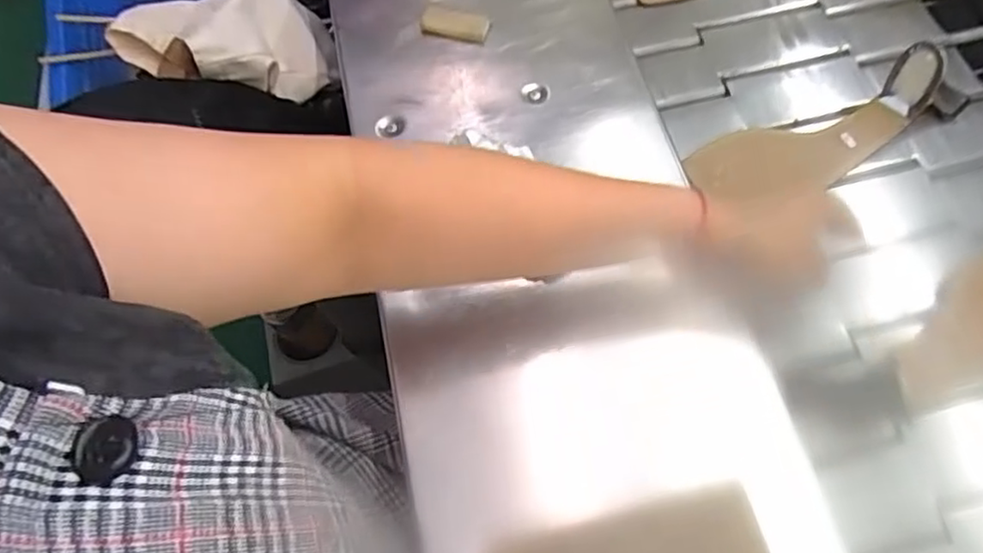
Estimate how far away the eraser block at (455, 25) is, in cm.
59.0
